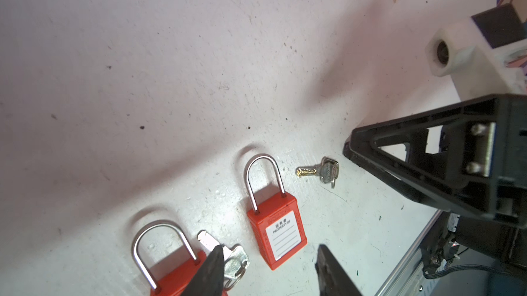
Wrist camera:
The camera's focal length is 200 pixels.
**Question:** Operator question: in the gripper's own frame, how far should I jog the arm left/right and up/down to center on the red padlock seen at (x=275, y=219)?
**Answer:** 5 mm to the right, 29 mm down

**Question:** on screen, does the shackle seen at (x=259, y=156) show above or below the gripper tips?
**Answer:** above

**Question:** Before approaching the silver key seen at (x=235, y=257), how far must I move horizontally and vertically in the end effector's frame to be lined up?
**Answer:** 27 mm to the left, 62 mm down

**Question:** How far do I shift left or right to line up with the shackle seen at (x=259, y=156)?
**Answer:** 6 mm to the left

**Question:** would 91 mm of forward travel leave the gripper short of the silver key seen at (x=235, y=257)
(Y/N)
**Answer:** N

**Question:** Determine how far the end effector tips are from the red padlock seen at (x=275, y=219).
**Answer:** 61 mm

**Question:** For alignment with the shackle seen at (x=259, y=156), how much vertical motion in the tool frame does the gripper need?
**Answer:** 13 mm up

